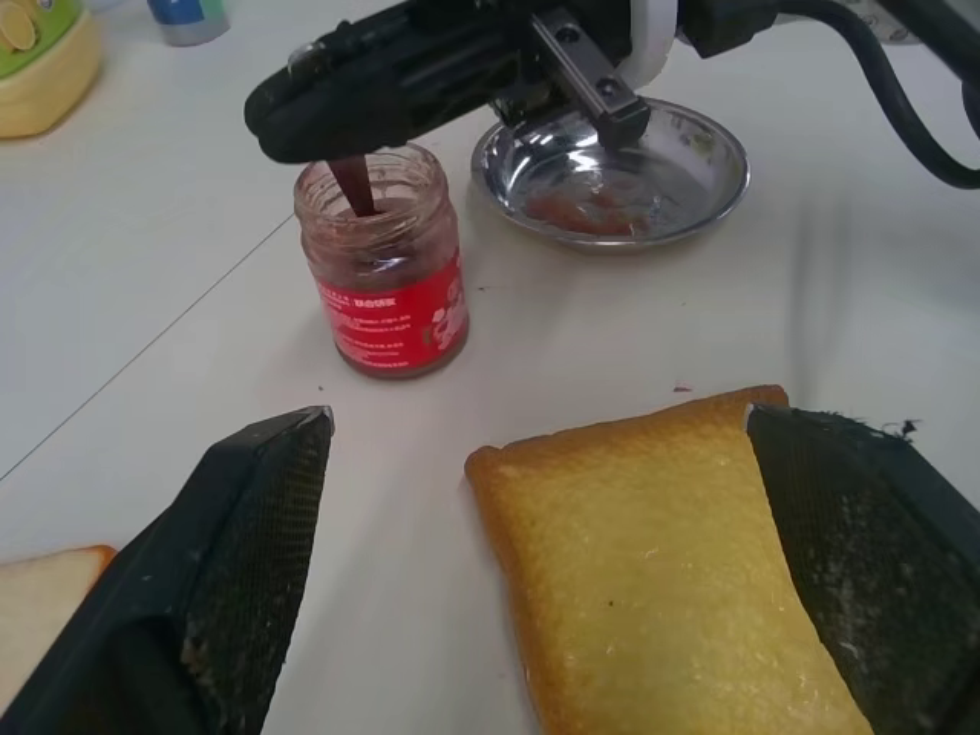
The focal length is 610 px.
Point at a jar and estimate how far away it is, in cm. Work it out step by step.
Position in the image: (386, 267)
Edges: (315, 279), (457, 251)
Size in pixels = √((457 - 315)² + (279 - 251)²) = 145 px
Actual size ≈ 5.2 cm
Distance = focal length × actual size / size in pixels = 610 × 5.2 / 145 = 21.9 cm
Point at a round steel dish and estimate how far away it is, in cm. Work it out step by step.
Position in the image: (590, 198)
Edges: (490, 202), (744, 156)
Size in pixels = √((744 - 490)² + (202 - 156)²) = 258 px
Actual size ≈ 13.1 cm
Distance = focal length × actual size / size in pixels = 610 × 13.1 / 258 = 31.0 cm
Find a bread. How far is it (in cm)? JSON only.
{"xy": [662, 620], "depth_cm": 16.3}
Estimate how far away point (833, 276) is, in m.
0.279
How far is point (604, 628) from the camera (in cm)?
16.3
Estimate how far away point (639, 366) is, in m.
0.252
